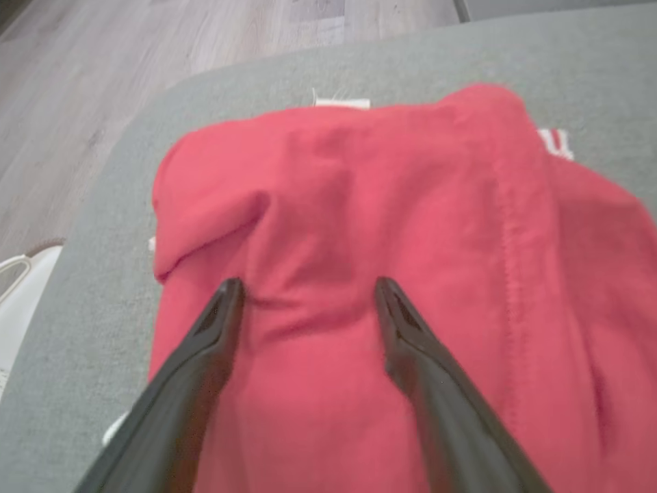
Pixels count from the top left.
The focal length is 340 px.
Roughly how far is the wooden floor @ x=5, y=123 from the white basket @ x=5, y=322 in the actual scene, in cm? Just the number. 85.2
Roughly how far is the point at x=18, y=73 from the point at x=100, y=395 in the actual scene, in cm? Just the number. 158.3
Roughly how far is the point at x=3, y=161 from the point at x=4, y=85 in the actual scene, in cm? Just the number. 47.7
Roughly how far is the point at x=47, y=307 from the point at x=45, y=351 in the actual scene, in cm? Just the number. 2.8
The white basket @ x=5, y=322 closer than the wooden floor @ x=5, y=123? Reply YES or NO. YES
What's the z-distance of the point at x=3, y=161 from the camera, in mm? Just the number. 880
